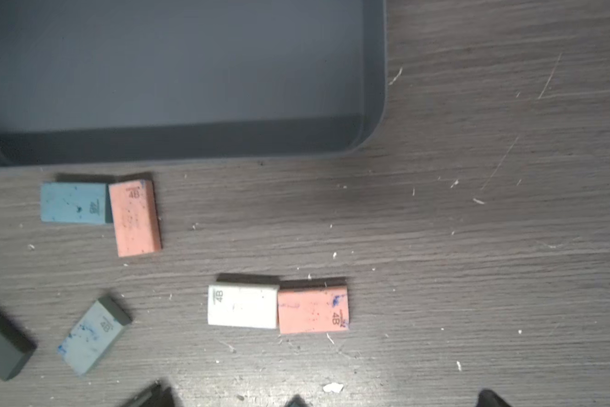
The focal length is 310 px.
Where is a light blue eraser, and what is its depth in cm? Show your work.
Pixel: (99, 328)
Endpoints: (68, 364), (118, 307)
Span in pixels = sqrt((118 - 68)**2 + (364 - 307)**2) = 76 px
Physical span ~ 4.9 cm
Distance from the camera = focal length * physical span / span in pixels = 310 * 4.9 / 76 = 20.0 cm
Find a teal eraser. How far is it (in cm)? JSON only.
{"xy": [71, 202], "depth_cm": 20.3}
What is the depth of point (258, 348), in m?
0.207
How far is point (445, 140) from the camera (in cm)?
19.4
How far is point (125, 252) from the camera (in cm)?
20.0
